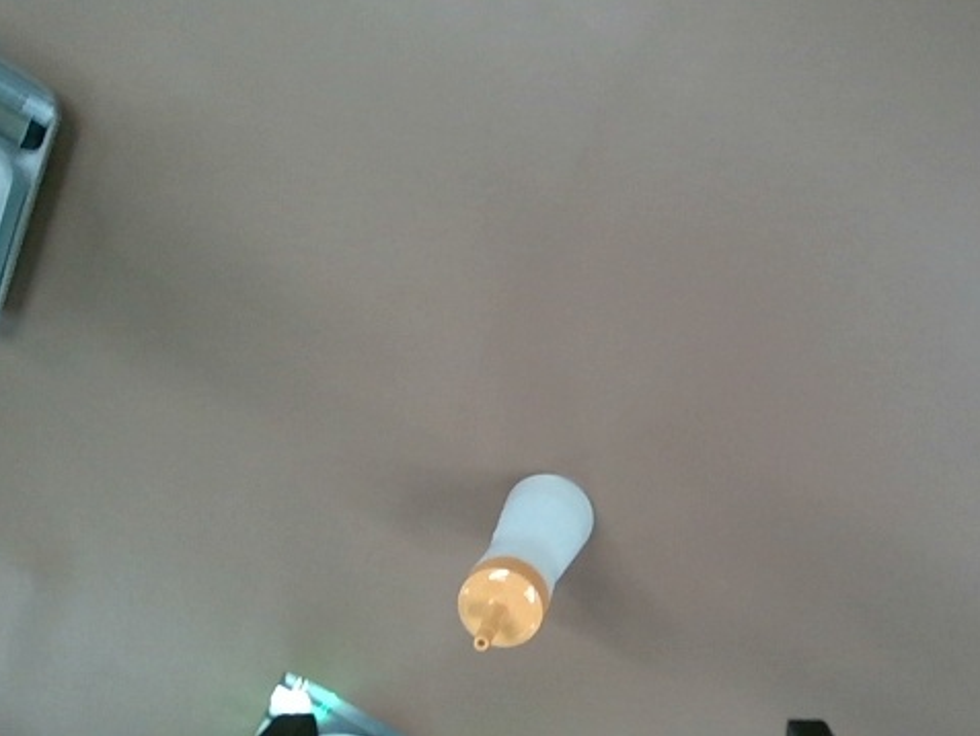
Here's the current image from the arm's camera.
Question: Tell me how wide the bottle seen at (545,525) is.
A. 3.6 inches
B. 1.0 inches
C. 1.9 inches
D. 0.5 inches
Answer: C

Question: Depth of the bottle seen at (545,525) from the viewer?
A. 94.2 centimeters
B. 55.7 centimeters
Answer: B

